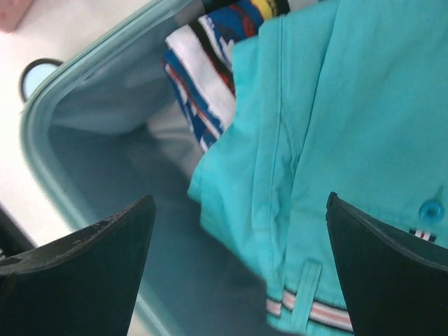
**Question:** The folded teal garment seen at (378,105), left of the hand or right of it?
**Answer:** Looks like right.

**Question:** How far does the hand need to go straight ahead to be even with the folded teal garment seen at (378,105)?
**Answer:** Roughly 7.5 centimeters.

